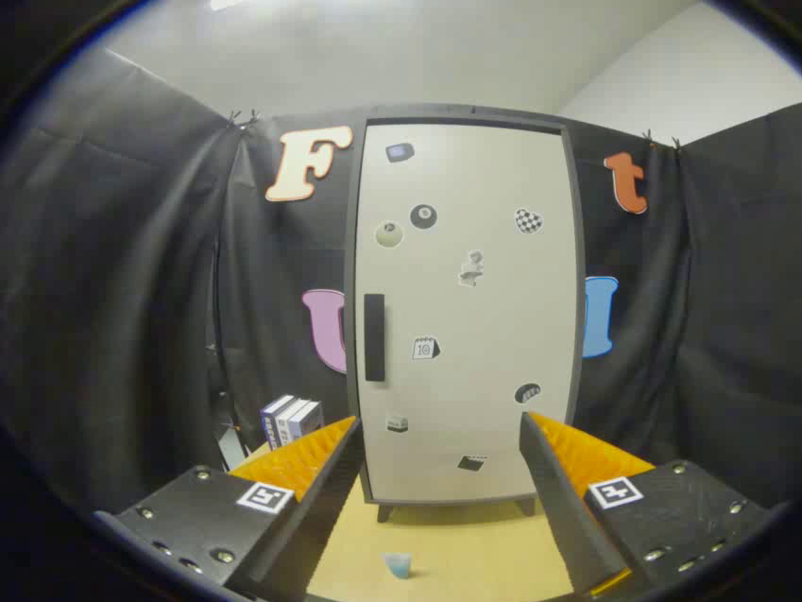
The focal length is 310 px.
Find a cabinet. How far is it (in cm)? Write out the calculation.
Pixel: (465, 311)
Edge pixels: (353, 310), (582, 310)
Size in pixels = 582 - 353 = 229 px
Real size ≈ 34.0 cm
Distance from the camera = focal length · real size / size in pixels = 310 · 34.0 / 229 = 46.0 cm
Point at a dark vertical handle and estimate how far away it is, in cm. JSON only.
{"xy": [374, 336], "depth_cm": 41.7}
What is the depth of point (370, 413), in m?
0.44
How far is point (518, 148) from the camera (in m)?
0.43
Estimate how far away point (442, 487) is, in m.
0.47
